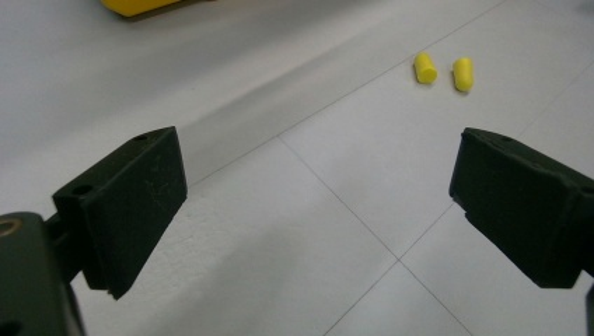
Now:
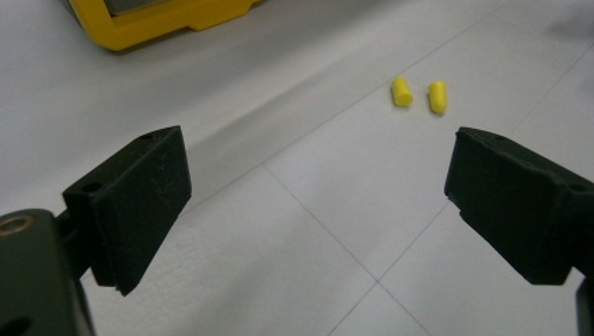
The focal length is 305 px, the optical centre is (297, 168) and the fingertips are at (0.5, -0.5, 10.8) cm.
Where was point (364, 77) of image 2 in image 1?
[386, 52]
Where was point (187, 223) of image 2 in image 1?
[199, 192]
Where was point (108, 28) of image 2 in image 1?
out of view
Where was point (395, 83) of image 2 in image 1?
[418, 59]
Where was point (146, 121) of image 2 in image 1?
[157, 88]
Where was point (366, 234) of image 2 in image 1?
[387, 211]
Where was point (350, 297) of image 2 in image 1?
[371, 274]
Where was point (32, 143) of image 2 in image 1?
[40, 107]
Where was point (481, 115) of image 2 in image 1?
[508, 95]
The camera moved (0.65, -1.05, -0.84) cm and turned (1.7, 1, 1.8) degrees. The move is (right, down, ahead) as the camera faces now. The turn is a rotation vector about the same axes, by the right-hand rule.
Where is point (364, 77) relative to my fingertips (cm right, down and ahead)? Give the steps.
Match in image 1: (386, 52)
Lens distortion: small
With the camera's turn undone = (386, 52) rotated by (-1.7, -1, -1.8) degrees = (376, 60)
Shift in y = 60 - 77 = -17 px
Pixels from centre = 60 - 168 = -108 px
Depth = (focal length * move down - pixels from centre * move ahead) / shift = (305 * (-1.05) - (-108) * (-0.84)) / (-17) = (-320.25 - 90.72) / (-17) = -410.97 / (-17) = 24.2 cm
Right of the camera = (x - centre x) * depth / focal length = (364 - 297) * 24.2 / 305 = 5.3 cm
Down from the camera = (y - centre y) * depth / focal length = (77 - 168) * 24.2 / 305 = -7.2 cm
From the fingertips = (right, down, depth) - fingertips = (5.3, -7.2, 24.2) - (0.5, -0.5, 10.8) = (4.8, -6.7, 13.4) cm
Is that point where the fingertips would close? no
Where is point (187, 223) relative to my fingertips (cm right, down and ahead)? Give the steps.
Match in image 1: (199, 192)
Lens distortion: small
With the camera's turn undone = (199, 192) rotated by (-1.7, -1, -1.8) degrees = (194, 204)
Shift in y = 204 - 223 = -19 px
Pixels from centre = 204 - 168 = 36 px
Depth = (focal length * move down - pixels from centre * move ahead) / shift = (305 * (-1.05) - 36 * (-0.84)) / (-19) = (-320.25 - (-30.24)) / (-19) = -290.01 / (-19) = 15.3 cm
Right of the camera = (x - centre x) * depth / focal length = (187 - 297) * 15.3 / 305 = -5.5 cm
Down from the camera = (y - centre y) * depth / focal length = (223 - 168) * 15.3 / 305 = 2.8 cm
From the fingertips = (right, down, depth) - fingertips = (-5.5, 2.8, 15.3) - (0.5, -0.5, 10.8) = (-6.0, 3.3, 4.5) cm
Is that point where the fingertips would close? no
